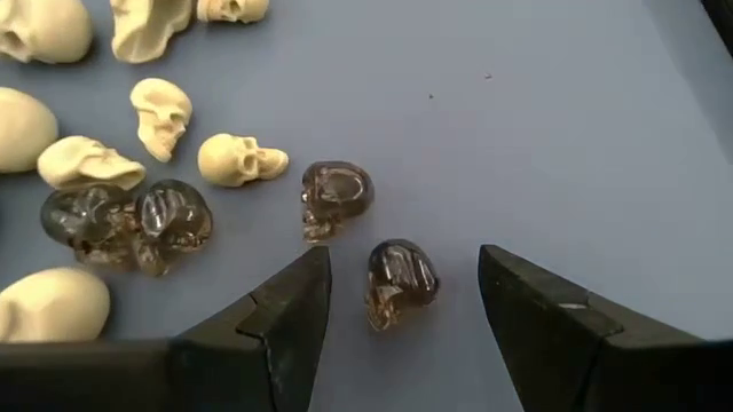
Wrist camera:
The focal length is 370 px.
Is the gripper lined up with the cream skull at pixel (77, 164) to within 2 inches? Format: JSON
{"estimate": false}
